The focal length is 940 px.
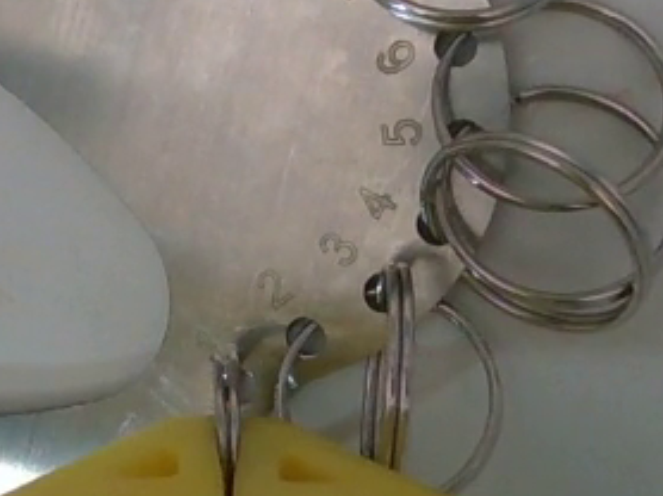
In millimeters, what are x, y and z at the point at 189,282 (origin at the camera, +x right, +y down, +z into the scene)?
(-16, 4, 106)

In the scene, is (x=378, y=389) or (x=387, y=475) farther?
(x=378, y=389)

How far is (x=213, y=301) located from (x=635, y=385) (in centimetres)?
4.5

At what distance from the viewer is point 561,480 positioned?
4.08 inches

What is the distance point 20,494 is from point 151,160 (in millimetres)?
43

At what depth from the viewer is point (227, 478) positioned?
8.1 cm

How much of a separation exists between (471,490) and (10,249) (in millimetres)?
59

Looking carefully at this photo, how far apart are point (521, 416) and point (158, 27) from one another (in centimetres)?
5.7

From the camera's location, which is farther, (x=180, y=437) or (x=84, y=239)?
(x=84, y=239)

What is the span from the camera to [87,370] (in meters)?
0.110

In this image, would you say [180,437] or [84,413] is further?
[84,413]

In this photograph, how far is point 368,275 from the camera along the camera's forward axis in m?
0.101

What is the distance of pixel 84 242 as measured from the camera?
10.9 cm

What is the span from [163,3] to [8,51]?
0.021 metres

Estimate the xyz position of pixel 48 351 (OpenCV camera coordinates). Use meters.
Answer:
(-0.034, 0.012, 0.111)

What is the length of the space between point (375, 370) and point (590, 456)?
0.076 ft

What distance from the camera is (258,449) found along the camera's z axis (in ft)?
0.279

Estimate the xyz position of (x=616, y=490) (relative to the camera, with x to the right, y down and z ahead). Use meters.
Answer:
(0.029, 0.024, 0.103)

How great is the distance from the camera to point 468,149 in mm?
97

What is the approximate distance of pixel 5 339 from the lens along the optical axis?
112 millimetres

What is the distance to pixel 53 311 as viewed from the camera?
0.110 metres
